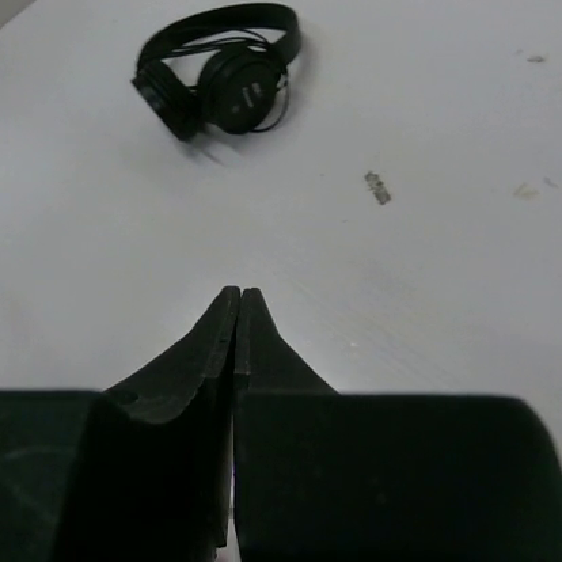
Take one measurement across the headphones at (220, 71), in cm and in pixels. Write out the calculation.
True size ≈ 12.8 cm
Opposite edges: (132, 82), (287, 63)
Apparent size = sqrt((287 - 132)^2 + (82 - 63)^2) = 156 px
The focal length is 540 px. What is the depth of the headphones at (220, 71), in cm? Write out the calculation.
Depth = focal length * true size / apparent size = 540 * 12.8 / 156 = 44.3 cm
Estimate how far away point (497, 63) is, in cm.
42.3
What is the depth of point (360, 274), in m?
0.360
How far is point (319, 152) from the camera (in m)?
0.425
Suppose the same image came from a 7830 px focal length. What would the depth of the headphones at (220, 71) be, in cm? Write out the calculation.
Depth = focal length * true size / apparent size = 7830 * 12.8 / 156 = 642.5 cm
